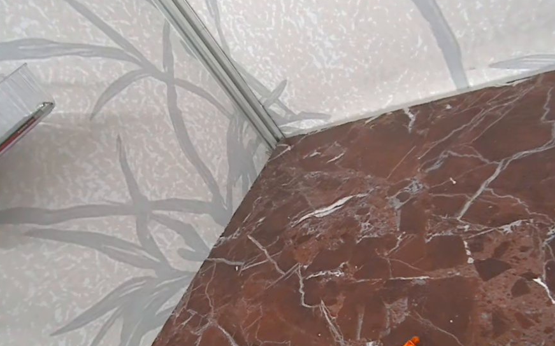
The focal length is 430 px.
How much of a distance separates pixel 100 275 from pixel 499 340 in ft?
1.841

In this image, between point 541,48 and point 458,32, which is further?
point 458,32

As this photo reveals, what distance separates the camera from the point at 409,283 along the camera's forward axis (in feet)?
1.397

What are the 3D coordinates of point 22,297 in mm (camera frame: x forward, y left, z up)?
(590, 359, -167)

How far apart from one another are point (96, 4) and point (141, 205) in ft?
1.016

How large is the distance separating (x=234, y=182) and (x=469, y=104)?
44.9 cm

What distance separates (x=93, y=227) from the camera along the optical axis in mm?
666

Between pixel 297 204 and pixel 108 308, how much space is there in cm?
33.6

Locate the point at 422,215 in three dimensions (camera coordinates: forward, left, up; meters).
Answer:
(0.481, -0.161, -0.047)

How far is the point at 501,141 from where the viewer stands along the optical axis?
0.488 meters

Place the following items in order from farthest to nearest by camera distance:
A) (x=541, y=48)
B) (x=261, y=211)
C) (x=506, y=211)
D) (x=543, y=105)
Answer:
(x=261, y=211) > (x=541, y=48) > (x=543, y=105) > (x=506, y=211)

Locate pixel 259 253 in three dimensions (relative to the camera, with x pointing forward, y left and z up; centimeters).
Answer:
(63.0, 2.8, -11.4)

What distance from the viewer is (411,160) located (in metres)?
0.562

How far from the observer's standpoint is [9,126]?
511 millimetres

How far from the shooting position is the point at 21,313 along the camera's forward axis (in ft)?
1.928

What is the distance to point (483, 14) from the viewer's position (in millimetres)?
558

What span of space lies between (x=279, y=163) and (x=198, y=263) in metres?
0.228

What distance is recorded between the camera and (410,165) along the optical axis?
559 millimetres

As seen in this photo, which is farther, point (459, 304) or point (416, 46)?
point (416, 46)

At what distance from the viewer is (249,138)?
2.902 ft

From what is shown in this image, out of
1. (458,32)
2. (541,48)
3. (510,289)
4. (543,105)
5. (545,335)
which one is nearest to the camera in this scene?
(545,335)

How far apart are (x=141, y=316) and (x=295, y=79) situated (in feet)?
1.534

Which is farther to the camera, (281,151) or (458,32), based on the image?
(281,151)
